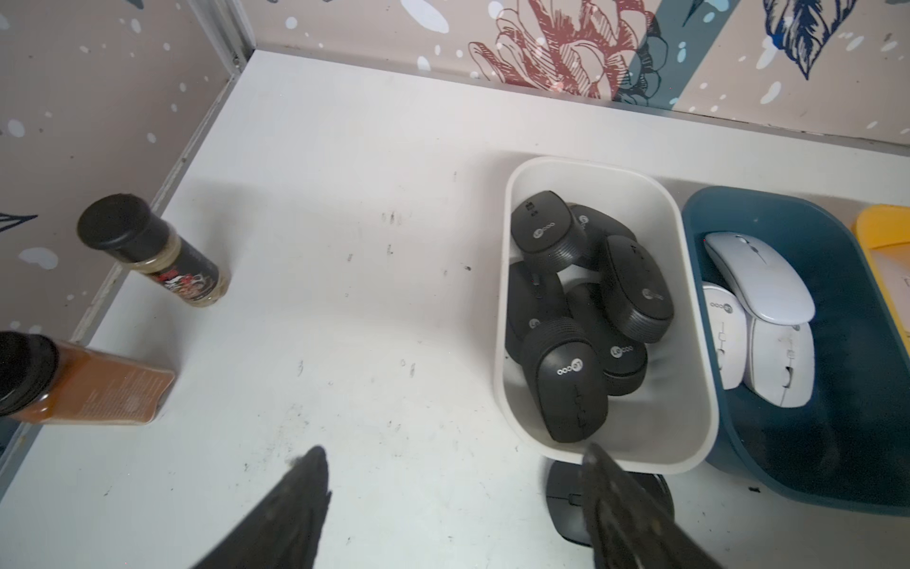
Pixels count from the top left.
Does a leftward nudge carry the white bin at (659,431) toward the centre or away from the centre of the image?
Toward the centre

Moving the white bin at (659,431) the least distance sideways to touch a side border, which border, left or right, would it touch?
Right

